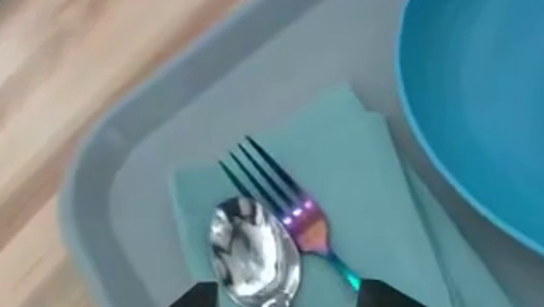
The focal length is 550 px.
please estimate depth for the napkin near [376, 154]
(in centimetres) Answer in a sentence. In camera coordinates, the napkin near [376, 154] has a depth of 27.6 centimetres.
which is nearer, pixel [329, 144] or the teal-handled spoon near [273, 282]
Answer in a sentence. Looking at pixel [329, 144] and the teal-handled spoon near [273, 282], what sits nearer the lens is the teal-handled spoon near [273, 282].
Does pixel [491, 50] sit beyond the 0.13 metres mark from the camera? Yes.
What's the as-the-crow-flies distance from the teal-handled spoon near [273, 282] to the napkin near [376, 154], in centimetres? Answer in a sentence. In the real scene, the teal-handled spoon near [273, 282] and the napkin near [376, 154] are separated by 8.1 centimetres, point to point.
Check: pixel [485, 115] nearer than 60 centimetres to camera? Yes.
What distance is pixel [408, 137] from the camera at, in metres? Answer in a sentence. In camera coordinates, pixel [408, 137] has a depth of 0.277 metres.
